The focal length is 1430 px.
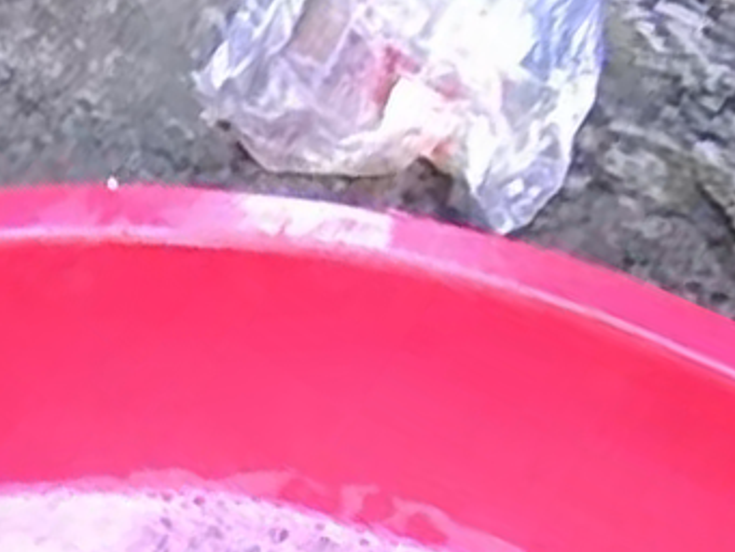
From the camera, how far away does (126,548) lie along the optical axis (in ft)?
1.84

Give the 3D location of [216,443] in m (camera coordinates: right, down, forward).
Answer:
(-0.061, 0.068, 0.583)

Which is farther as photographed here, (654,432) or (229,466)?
(229,466)

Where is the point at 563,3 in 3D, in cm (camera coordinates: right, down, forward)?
(14.0, -19.5, 102.4)

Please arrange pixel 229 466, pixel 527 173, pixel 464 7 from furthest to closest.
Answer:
1. pixel 464 7
2. pixel 527 173
3. pixel 229 466

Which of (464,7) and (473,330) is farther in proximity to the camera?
(464,7)

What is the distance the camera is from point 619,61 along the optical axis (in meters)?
1.02

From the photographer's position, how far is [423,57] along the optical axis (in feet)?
3.20

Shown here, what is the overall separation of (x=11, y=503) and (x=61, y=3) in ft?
1.69

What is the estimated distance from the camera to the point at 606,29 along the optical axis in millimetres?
1049

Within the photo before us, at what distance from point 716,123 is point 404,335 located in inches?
19.74

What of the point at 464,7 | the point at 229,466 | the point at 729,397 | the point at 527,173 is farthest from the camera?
the point at 464,7

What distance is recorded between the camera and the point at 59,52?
0.95 m

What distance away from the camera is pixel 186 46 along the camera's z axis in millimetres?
962

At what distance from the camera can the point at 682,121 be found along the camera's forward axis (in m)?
0.98

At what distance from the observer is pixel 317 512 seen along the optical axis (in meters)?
0.59

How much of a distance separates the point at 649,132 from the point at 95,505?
20.35 inches

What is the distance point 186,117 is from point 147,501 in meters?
0.36

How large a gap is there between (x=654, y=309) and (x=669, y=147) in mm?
454

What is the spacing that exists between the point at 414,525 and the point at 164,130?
1.262 ft

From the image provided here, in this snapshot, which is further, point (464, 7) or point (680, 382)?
point (464, 7)

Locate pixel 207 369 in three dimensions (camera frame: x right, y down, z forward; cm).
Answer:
(-6.3, 3.7, 56.8)

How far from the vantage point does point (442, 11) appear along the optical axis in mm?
1020
